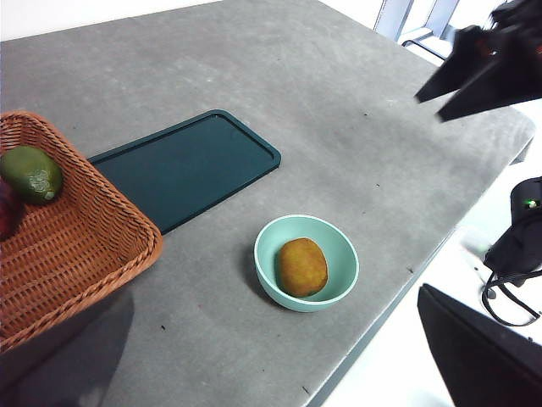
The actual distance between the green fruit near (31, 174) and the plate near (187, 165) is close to 19.6 cm.
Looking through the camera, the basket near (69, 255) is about 42.5 cm away.
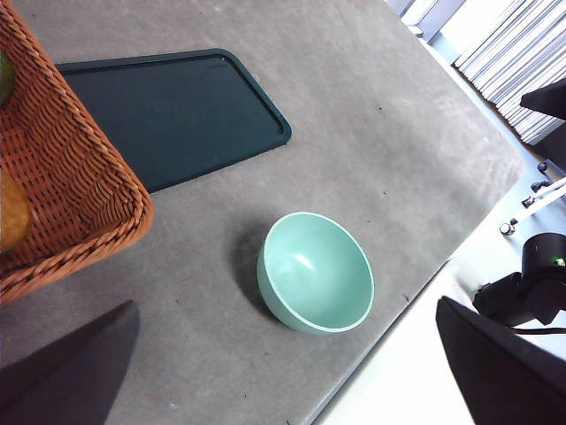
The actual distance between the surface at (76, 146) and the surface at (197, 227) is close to 12.7 cm.
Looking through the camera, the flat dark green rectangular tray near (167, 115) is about 44.4 cm away.
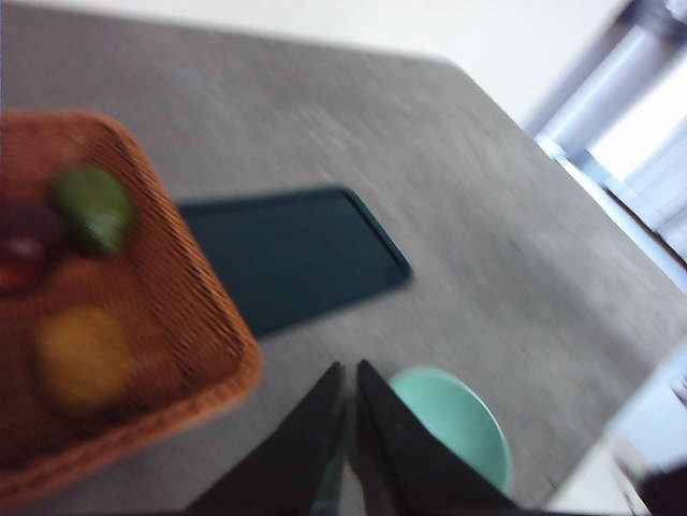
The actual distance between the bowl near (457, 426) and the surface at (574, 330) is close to 31.5 cm.
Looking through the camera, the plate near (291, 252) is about 51.1 cm away.
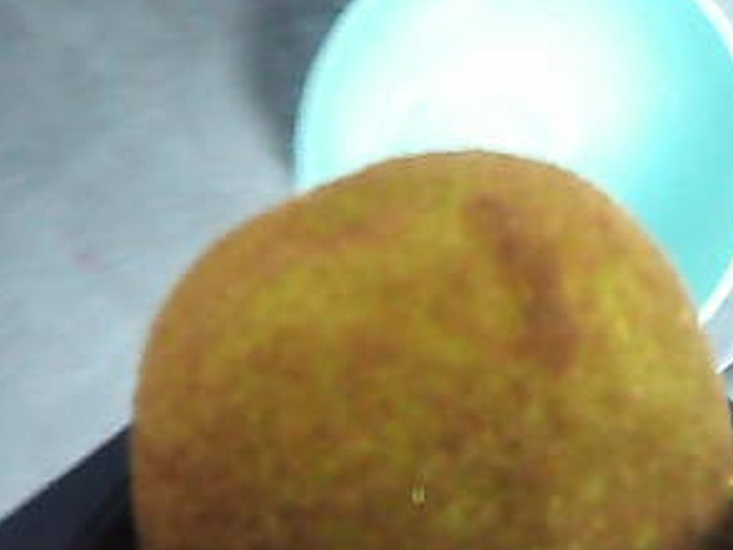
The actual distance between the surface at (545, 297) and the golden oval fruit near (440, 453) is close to 1.4 cm.
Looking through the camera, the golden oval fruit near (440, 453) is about 8.3 cm away.
